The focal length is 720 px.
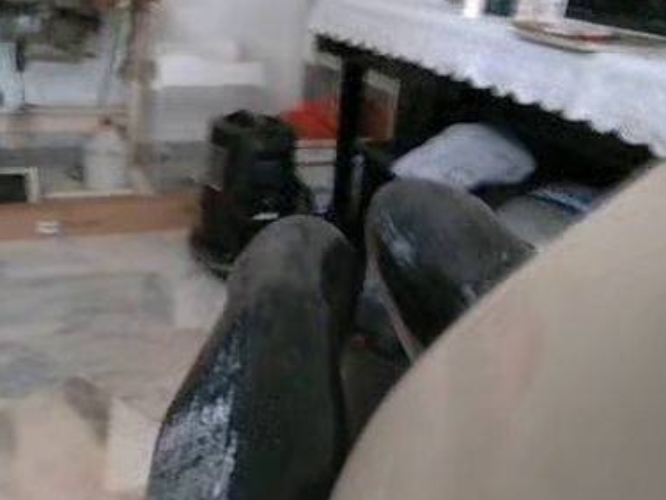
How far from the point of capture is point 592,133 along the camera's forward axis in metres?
1.20

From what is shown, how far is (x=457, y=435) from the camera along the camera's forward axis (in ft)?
0.23

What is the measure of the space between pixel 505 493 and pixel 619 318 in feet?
0.06

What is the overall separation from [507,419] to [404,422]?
0.051 feet

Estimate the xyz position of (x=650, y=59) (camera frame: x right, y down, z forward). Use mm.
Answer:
(485, -292, 1134)

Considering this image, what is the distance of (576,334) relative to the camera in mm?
64

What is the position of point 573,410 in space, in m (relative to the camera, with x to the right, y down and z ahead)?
(0.020, 0.013, 0.062)

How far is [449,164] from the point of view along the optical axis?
1383 mm

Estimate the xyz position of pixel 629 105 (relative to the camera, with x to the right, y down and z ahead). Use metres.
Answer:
(0.451, -0.221, 1.130)

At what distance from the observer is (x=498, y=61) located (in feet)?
4.43

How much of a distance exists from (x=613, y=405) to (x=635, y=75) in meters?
1.18

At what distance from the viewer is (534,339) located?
0.220 ft

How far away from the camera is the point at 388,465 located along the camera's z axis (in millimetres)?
74

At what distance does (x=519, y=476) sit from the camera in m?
0.06

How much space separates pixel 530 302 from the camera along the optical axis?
7.0 cm
